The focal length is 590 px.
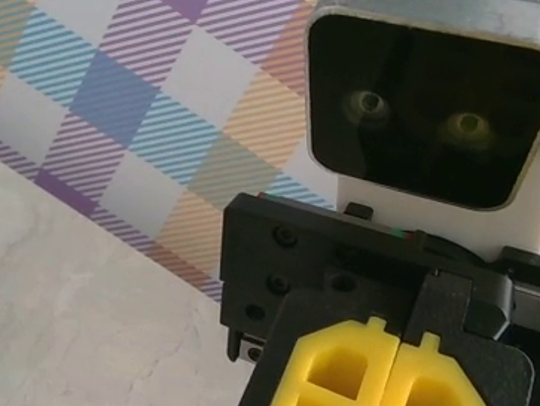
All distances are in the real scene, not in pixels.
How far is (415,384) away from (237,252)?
5.8 centimetres

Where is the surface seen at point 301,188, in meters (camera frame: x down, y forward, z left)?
(-0.017, 0.730, -0.038)

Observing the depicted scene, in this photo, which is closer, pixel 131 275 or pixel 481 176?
pixel 481 176

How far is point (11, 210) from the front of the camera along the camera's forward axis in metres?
0.624

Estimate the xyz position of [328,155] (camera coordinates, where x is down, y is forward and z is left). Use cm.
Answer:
(-1.0, 12.3, -1.2)

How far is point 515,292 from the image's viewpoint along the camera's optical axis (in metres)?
0.140

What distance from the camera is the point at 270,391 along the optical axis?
11.2 cm

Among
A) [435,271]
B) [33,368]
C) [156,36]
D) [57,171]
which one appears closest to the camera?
[435,271]

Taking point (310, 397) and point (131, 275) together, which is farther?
point (131, 275)

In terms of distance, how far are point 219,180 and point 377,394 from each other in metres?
0.639

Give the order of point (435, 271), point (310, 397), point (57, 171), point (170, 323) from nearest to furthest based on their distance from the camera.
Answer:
point (310, 397) < point (435, 271) < point (170, 323) < point (57, 171)

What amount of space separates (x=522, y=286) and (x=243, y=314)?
0.072m

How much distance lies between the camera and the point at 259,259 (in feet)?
0.490

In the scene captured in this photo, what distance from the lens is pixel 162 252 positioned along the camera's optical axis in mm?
779

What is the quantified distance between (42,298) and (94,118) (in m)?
0.277

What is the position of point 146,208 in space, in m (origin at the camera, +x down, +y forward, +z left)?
(0.008, 0.764, 0.162)

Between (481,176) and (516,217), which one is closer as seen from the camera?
(481,176)

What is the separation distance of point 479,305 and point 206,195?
0.637 metres

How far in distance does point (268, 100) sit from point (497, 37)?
61.9 centimetres

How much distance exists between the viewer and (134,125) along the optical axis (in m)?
0.733

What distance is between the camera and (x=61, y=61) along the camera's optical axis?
0.721m

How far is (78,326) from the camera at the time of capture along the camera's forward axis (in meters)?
0.536

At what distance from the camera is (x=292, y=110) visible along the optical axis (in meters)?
0.702
